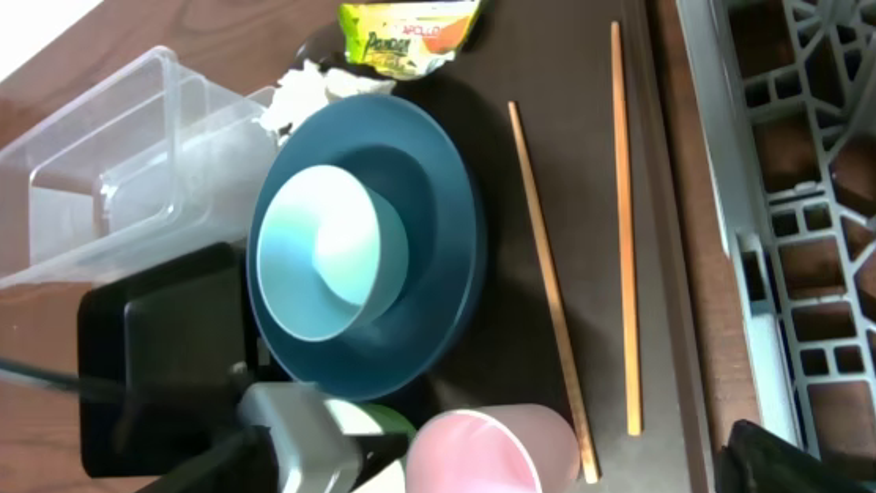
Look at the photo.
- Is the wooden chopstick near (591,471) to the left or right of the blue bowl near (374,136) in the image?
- Right.
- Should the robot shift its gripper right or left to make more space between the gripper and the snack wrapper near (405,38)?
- Right.
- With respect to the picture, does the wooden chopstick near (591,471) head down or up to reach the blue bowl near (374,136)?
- Up.
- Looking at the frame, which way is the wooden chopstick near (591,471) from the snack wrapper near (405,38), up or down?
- Down.
